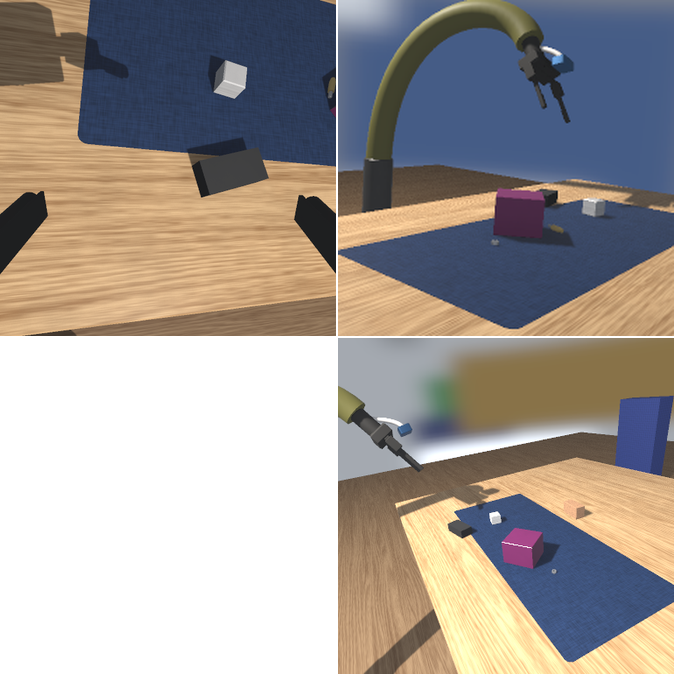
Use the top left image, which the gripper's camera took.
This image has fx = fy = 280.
Where along the depth axis is the plug at (331,87), counting from the camera? Roughly is fine. approximately 415 mm
Tell me if the cube at (230,79) is nearer to the camera than 700 mm. Yes or no? yes
please estimate depth for the surface at (130,250)
Roughly is fine. approximately 294 mm
Range to the surface at (36,327)? Roughly is fine. approximately 257 mm
Find the distance between the surface at (55,54) and the camera. Roughly is fine. approximately 323 mm
Which sits in front relative to the camera, the surface at (277,174) or the surface at (309,22)? the surface at (277,174)
